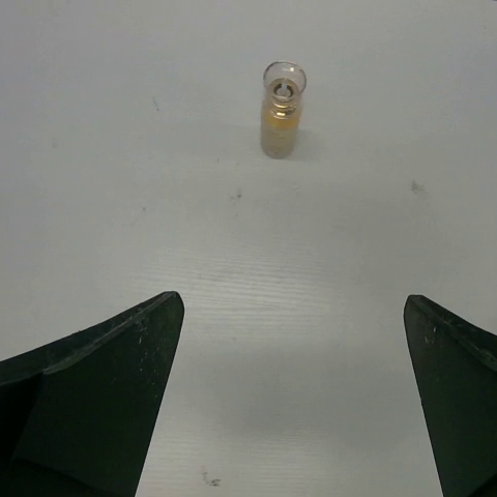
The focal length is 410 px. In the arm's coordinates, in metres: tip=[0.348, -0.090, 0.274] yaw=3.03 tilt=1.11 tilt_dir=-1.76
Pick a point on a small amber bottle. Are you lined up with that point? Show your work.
Small amber bottle: at (284, 78)
Where the gripper would land if lowered straight down: (265, 328)
Offset right in the picture ~ 0.005 m
Offset up in the picture ~ 0.195 m
Picture right, in the arm's axes = (cos(yaw), sin(yaw)) = (cos(3.03), sin(3.03)) = (-0.994, 0.111)
Picture up, in the arm's axes = (-sin(yaw), cos(yaw)) = (-0.111, -0.994)
Move = offset right * picture right + offset up * picture up = 0.005 * (-0.994, 0.111) + 0.195 * (-0.111, -0.994) = (-0.027, -0.193) m
New position = tip + move = (0.348, -0.090) + (-0.027, -0.193) = (0.321, -0.283) m
Length of the move = sqrt((-0.027)**2 + (-0.193)**2) = 0.195 m
Lined up (within 0.02 m)? 0.195 >= 0.02, so no
